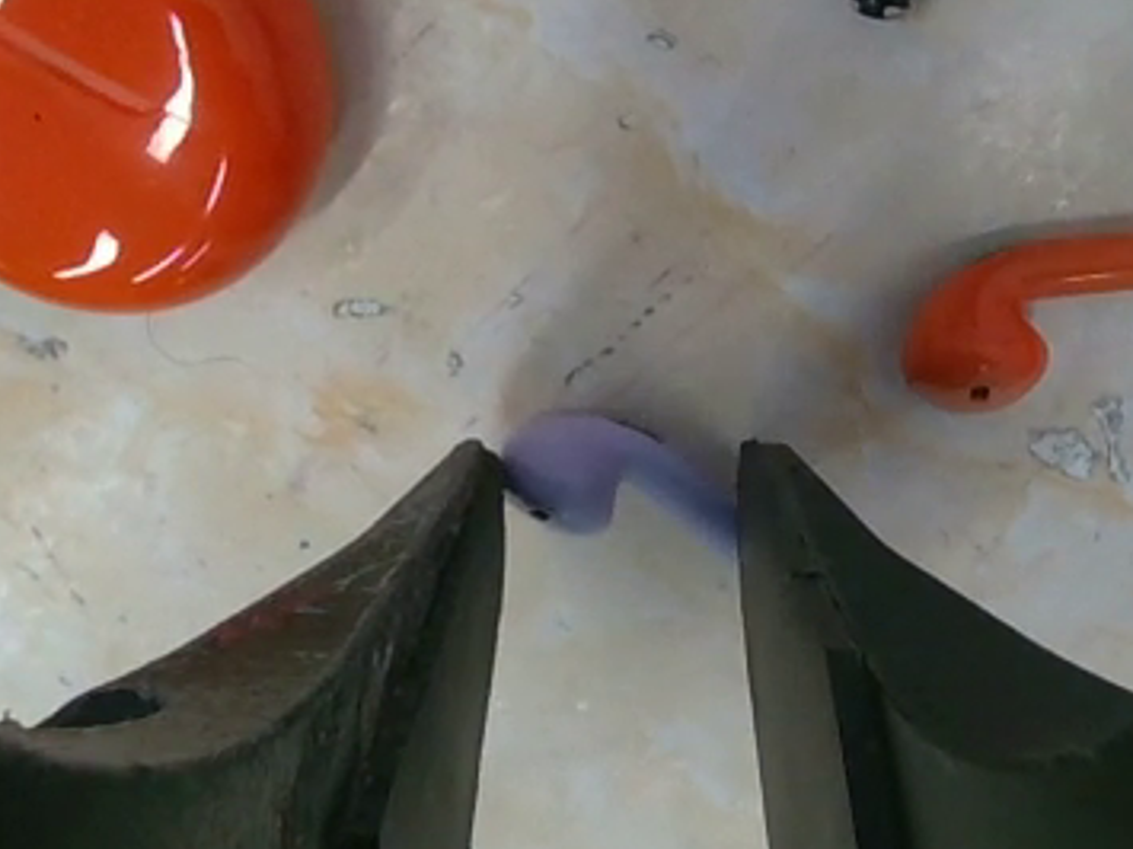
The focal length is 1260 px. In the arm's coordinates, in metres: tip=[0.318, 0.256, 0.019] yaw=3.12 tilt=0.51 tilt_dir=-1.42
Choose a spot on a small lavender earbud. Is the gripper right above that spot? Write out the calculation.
Small lavender earbud: pixel (569, 464)
Spot straight below the gripper: (628, 457)
Gap right in the picture ≈ -0.007 m
Gap up in the picture ≈ -0.002 m
Picture right, in the arm's axes = (cos(yaw), sin(yaw)) = (cos(3.12), sin(3.12)) = (-1.000, 0.022)
Picture up, in the arm's axes = (-sin(yaw), cos(yaw)) = (-0.022, -1.000)
Move = gap right × picture right + gap up × picture up = -0.007 × (-1.000, 0.022) + (-0.002) × (-0.022, -1.000) = (0.007, 0.002) m
New position = tip + move = (0.318, 0.256) + (0.007, 0.002) = (0.325, 0.258) m
Length of the move = √(0.007² + 0.002²) = 0.007 m
Lined up (within 0.02 m)? 0.007 < 0.02, so yes
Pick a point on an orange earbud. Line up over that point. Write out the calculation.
Orange earbud: pixel (971, 355)
Spot straight below the gripper: (628, 457)
Gap right in the picture ≈ 0.038 m
Gap up in the picture ≈ 0.019 m
Picture right, in the arm's axes = (cos(yaw), sin(yaw)) = (cos(3.12), sin(3.12)) = (-1.000, 0.022)
Picture up, in the arm's axes = (-sin(yaw), cos(yaw)) = (-0.022, -1.000)
Move = gap right × picture right + gap up × picture up = 0.038 × (-1.000, 0.022) + 0.019 × (-0.022, -1.000) = (-0.038, -0.018) m
New position = tip + move = (0.318, 0.256) + (-0.038, -0.018) = (0.280, 0.238) m
Length of the move = √((-0.038)² + (-0.018)²) = 0.042 m
Already lined up (within 0.02 m)? 0.042 ≥ 0.02, so no
